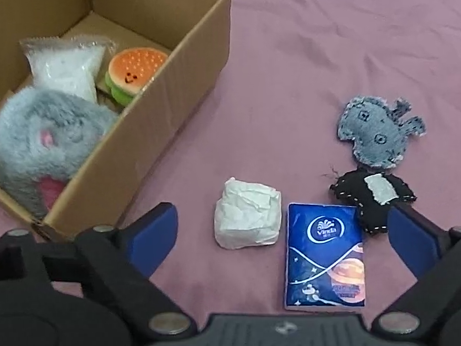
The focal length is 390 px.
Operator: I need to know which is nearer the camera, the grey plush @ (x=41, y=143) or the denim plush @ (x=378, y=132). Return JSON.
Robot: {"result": "grey plush"}
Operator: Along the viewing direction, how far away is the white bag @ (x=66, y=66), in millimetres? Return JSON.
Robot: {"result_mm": 261}
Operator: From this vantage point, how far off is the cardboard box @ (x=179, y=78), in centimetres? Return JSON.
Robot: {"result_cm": 24.0}
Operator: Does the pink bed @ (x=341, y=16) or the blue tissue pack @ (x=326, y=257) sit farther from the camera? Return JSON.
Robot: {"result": "pink bed"}
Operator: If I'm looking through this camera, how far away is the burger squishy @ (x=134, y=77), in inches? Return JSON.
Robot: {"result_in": 10.5}
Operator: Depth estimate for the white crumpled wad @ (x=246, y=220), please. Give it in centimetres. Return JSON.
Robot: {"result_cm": 24.6}
